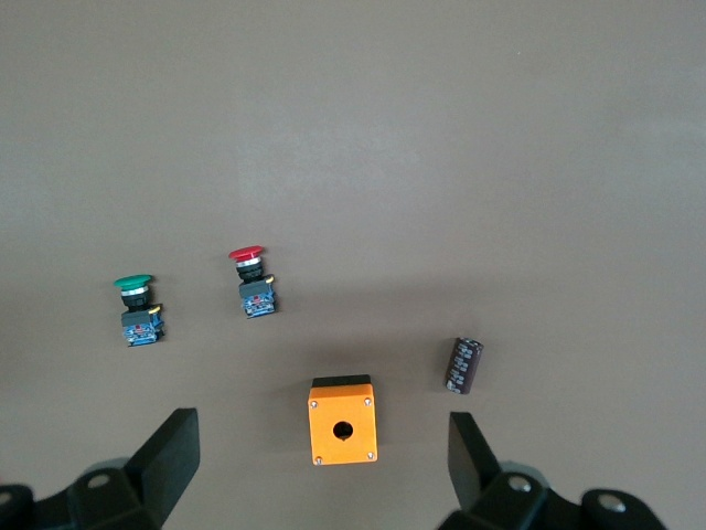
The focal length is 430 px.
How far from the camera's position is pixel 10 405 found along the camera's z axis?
522 millimetres

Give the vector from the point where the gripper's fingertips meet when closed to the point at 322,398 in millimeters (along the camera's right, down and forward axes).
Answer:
(-26, 85, 306)

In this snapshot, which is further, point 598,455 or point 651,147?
point 598,455

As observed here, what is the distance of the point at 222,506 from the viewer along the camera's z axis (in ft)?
1.794

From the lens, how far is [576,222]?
510 mm

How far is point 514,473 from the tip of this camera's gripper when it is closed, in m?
0.075

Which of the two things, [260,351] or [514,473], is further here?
[260,351]

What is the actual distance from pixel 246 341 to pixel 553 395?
390 millimetres

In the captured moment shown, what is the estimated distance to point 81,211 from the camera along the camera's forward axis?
0.495 m

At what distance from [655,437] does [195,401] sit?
23.20 inches

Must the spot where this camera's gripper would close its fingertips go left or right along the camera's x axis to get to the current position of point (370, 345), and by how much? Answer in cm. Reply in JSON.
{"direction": "right", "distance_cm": 2.8}

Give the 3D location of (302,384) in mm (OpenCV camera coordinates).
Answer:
(-66, 146, 528)

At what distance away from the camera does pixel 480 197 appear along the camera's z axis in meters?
0.503

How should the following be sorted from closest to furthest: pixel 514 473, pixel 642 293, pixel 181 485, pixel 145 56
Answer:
pixel 514 473 → pixel 181 485 → pixel 145 56 → pixel 642 293

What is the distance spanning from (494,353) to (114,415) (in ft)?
1.574

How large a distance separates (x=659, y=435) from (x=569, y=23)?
0.521 metres

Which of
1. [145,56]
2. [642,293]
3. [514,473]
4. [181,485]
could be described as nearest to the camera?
[514,473]

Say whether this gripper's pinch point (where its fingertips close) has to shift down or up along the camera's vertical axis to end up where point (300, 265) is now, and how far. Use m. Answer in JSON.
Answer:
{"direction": "up", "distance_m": 0.061}

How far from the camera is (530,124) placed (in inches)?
19.44

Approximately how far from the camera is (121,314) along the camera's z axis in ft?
1.595

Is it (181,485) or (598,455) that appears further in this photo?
(598,455)

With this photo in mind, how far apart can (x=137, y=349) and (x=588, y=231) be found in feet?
1.854

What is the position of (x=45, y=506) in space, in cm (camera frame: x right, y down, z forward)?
(-7.7, 5.9, 10.5)

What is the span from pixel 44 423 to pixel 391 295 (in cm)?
45.9

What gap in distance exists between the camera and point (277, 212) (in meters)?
0.500

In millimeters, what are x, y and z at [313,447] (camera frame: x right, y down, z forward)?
(-47, 201, 473)

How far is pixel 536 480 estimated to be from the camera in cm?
10.7
